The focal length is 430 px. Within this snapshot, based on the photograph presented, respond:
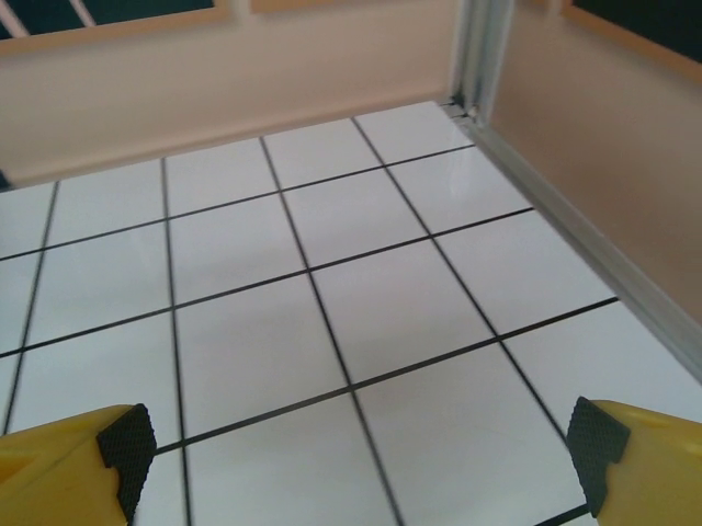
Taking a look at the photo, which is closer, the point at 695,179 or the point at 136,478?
the point at 136,478

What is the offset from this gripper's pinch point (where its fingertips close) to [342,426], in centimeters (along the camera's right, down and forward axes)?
(-0.7, 5.6, 15.2)

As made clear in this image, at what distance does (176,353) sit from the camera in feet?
0.92

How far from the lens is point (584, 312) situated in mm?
289

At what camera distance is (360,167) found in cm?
40.7

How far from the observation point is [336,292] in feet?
1.02

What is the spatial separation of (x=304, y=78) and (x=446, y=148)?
0.560 ft

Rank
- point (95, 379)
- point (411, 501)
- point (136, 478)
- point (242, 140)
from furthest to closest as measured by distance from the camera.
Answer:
point (242, 140)
point (95, 379)
point (411, 501)
point (136, 478)

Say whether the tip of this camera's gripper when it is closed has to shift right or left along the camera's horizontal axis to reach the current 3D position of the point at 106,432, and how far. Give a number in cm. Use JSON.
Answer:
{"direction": "left", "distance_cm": 4.6}

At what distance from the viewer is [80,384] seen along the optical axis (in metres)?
0.27

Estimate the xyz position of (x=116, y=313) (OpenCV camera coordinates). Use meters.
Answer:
(-0.166, 0.033, 0.305)

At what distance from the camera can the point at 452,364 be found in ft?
0.88

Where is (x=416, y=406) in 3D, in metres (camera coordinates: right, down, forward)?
(0.038, 0.080, 0.251)

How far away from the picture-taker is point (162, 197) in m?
0.39

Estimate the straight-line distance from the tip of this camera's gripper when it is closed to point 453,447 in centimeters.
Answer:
16.4

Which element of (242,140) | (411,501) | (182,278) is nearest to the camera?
(411,501)

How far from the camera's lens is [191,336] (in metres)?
0.29

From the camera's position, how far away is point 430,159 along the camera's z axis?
41.1 cm

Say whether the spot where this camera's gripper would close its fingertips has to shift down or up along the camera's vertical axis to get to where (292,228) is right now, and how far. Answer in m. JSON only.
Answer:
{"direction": "up", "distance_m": 0.066}

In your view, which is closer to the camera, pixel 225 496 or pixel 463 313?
pixel 225 496

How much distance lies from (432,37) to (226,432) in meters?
0.45

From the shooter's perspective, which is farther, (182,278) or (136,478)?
(182,278)

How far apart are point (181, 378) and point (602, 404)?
0.807ft

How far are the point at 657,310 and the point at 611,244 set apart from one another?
9.5cm

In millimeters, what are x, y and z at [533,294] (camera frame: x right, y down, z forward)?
(127, 19, 301)

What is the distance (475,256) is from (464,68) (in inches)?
11.11

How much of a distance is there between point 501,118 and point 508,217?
191 millimetres
